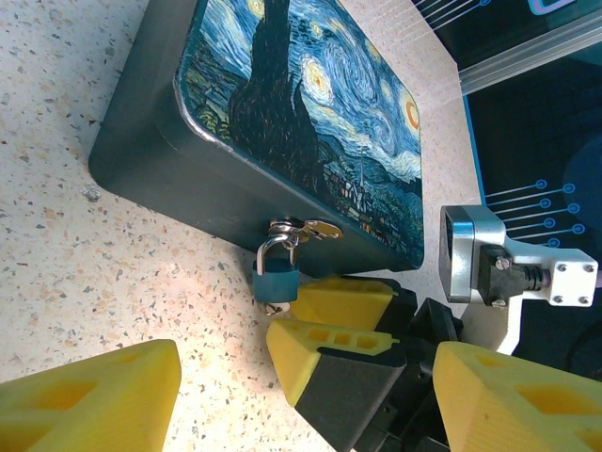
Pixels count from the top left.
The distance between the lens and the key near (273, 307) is 0.20 meters.
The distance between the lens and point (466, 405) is 0.08 meters.
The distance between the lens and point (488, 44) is 0.69 meters.
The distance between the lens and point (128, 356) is 0.08 meters.
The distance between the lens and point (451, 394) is 0.08 meters.
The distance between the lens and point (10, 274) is 0.13 meters.
